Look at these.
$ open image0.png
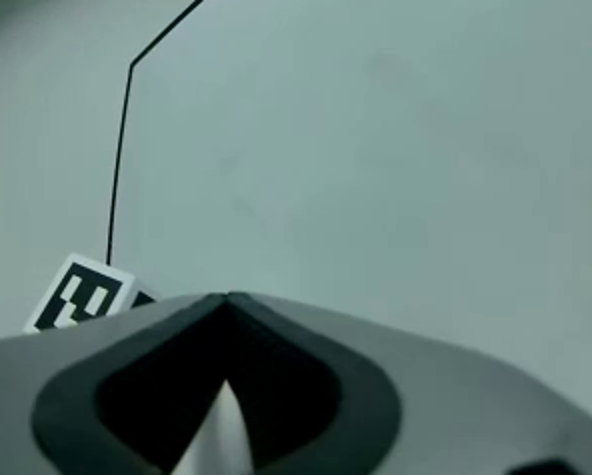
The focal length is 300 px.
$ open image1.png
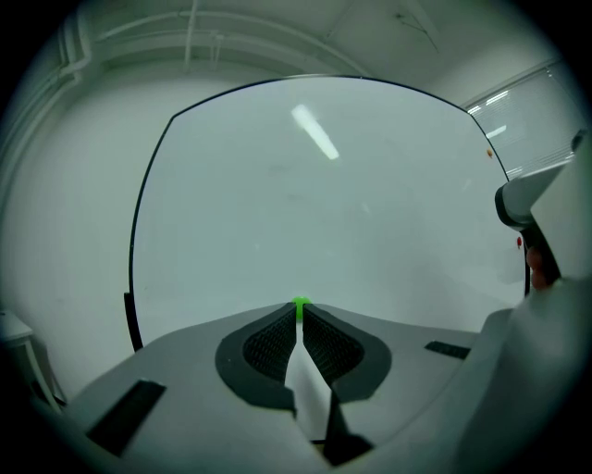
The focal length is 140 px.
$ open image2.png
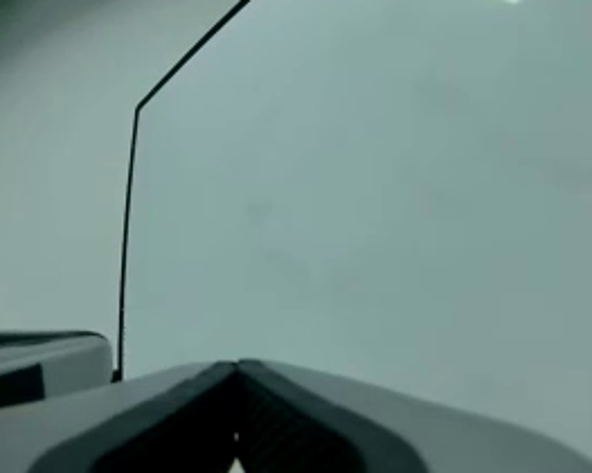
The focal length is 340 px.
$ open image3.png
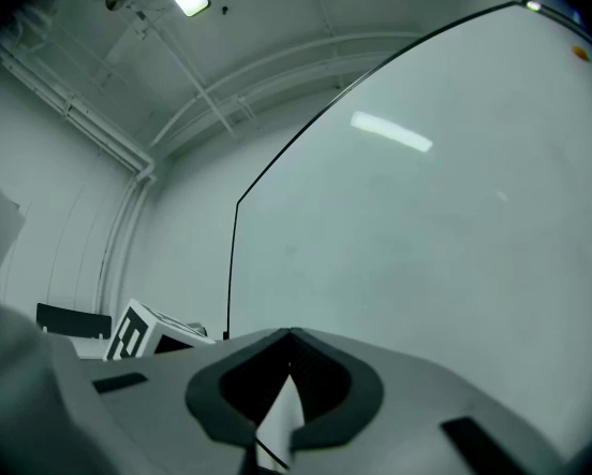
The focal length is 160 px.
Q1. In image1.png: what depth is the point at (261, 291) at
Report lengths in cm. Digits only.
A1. 17.9

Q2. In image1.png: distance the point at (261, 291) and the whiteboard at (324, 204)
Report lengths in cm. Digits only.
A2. 14.9

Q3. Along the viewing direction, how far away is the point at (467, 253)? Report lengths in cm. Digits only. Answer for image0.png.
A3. 20.9

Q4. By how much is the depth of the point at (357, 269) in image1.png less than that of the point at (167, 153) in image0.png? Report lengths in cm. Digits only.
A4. 26.8

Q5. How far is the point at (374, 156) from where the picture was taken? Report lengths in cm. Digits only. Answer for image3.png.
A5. 23.2

